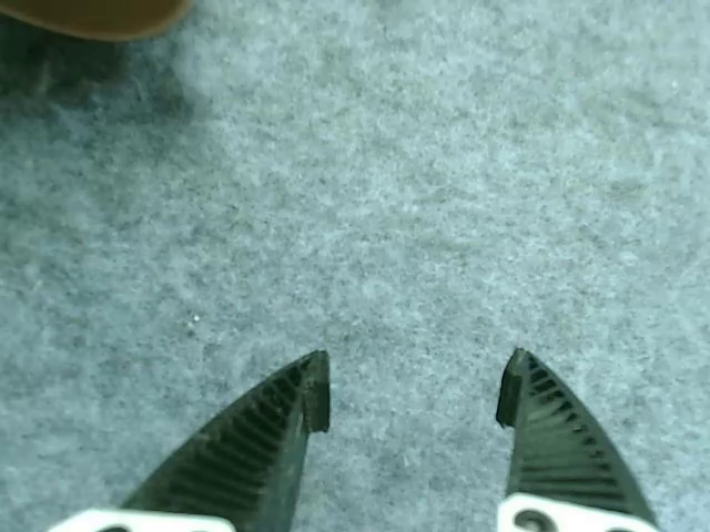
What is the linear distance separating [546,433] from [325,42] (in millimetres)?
117

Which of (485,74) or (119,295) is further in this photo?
(485,74)

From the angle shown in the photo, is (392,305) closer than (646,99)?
Yes

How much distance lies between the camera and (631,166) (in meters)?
0.154

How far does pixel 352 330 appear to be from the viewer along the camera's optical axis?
13.4 centimetres

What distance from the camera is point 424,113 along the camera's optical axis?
5.72 inches

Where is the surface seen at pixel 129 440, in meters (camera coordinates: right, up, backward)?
(-0.058, -0.043, -0.123)

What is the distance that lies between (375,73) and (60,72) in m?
0.084

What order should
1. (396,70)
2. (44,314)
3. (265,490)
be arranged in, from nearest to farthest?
(265,490) → (44,314) → (396,70)

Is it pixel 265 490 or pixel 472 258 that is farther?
pixel 472 258

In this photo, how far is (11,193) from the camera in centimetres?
12.5

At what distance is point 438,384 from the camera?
136 mm

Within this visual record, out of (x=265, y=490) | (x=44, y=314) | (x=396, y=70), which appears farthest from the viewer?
(x=396, y=70)

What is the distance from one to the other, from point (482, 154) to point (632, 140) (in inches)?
1.96

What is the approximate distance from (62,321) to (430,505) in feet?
0.342

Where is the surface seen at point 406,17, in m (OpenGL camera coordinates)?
(0.012, 0.074, -0.149)

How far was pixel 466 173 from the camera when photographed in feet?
0.474

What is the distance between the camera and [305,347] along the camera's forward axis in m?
0.132

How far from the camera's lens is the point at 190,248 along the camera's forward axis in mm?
130

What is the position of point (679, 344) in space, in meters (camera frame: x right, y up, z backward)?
(0.092, -0.023, -0.148)

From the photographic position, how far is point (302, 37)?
0.143 m

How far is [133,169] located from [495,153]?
0.100 meters

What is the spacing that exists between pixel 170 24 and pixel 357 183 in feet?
0.202
